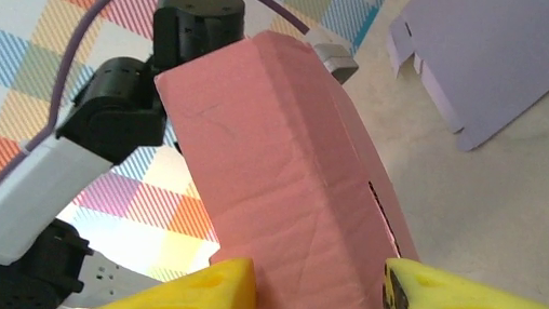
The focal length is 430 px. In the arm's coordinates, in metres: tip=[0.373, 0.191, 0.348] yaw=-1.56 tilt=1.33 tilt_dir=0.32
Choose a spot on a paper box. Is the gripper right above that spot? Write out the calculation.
Paper box: at (296, 189)
Where the gripper would land: (318, 280)
Gap right in the picture ~ 0.009 m, after correcting for the viewing angle (in raw pixels, the point is left of the landing spot)
Gap up in the picture ~ 0.014 m
Picture right, in the arm's axes = (cos(yaw), sin(yaw)) = (cos(-1.56), sin(-1.56)) = (0.011, -1.000)
Picture up, in the arm's axes = (-sin(yaw), cos(yaw)) = (1.000, 0.011)
Move = gap right * picture right + gap up * picture up = 0.009 * (0.011, -1.000) + 0.014 * (1.000, 0.011) = (0.014, -0.009) m
Goal = tip + move = (0.373, 0.191) + (0.014, -0.009) = (0.387, 0.182) m
Length of the move = sqrt(0.014**2 + (-0.009)**2) = 0.017 m
Lined up (within 0.02 m)? 0.017 < 0.02, so yes
